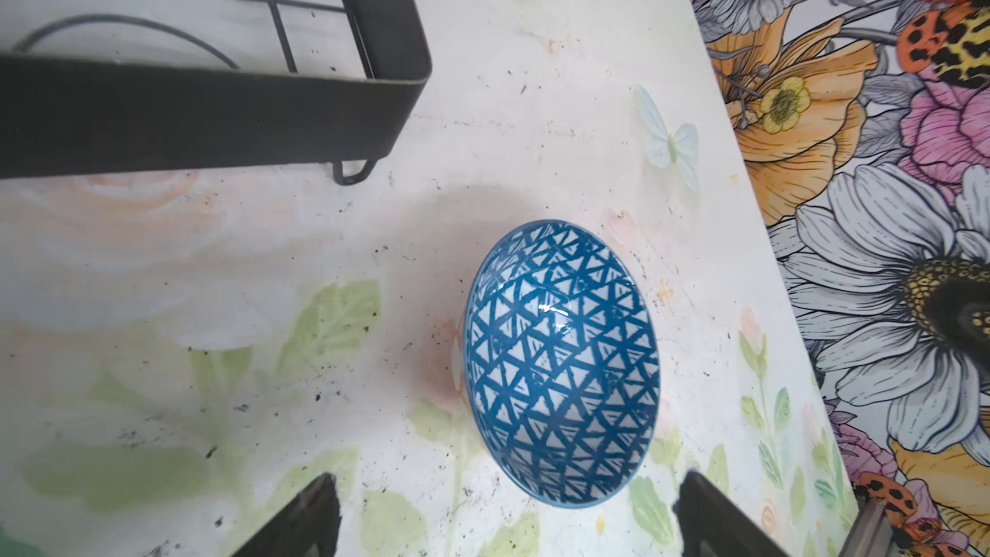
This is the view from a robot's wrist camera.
### How far forward along the gripper's axis does the blue geometric bowl @ column 560, row 340 sit relative to the gripper's fingertips? Round it.
~12 cm

### My fingers vs the blue geometric bowl @ column 560, row 340: how far apart, left to right? Round it.
right 3 cm

